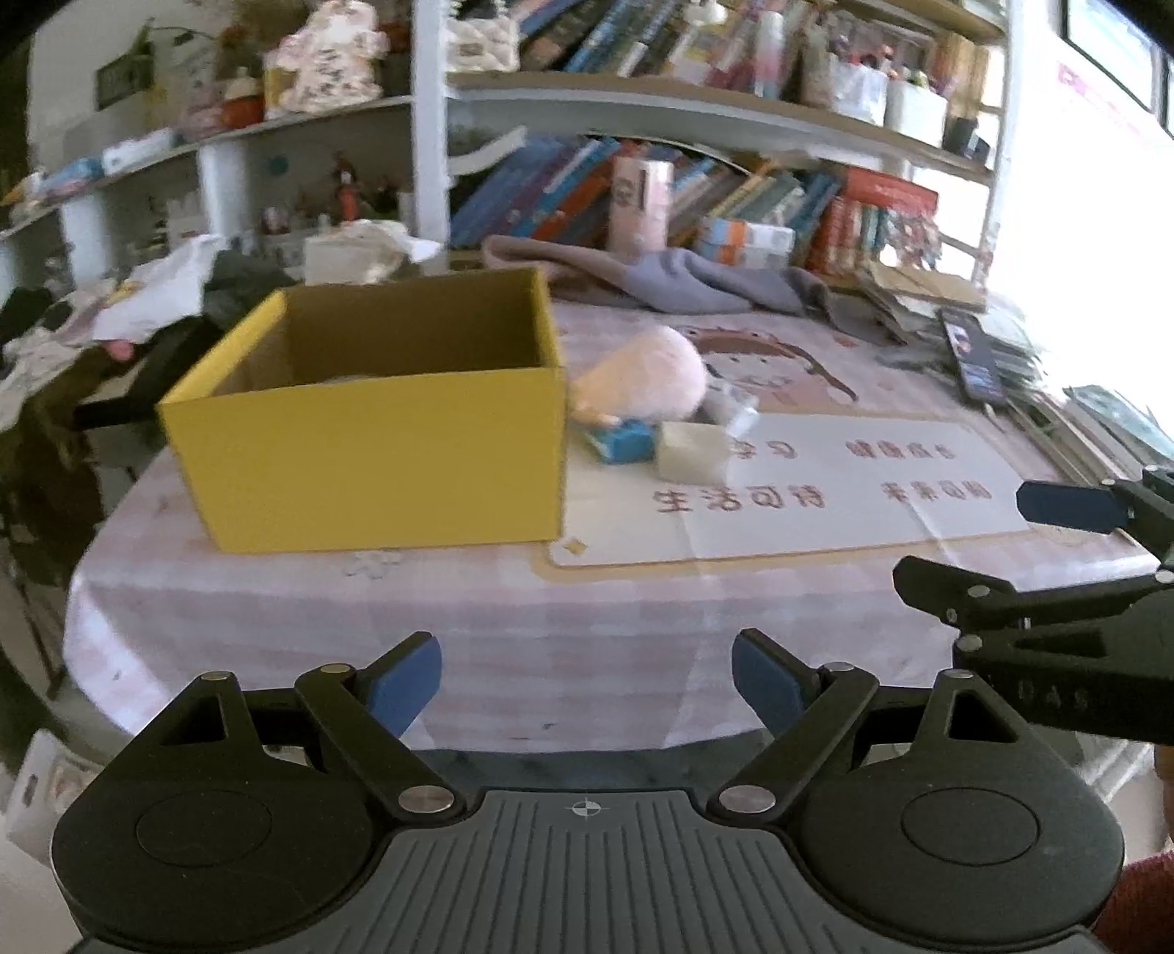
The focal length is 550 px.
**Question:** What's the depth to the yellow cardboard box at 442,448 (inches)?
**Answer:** 11.3 in.

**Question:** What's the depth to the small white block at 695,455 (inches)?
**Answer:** 15.2 in.

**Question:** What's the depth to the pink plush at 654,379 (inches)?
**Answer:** 15.7 in.

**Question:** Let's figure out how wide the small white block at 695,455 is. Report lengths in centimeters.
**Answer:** 5.6 cm.

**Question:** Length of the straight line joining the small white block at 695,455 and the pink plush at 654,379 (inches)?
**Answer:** 2.6 in.

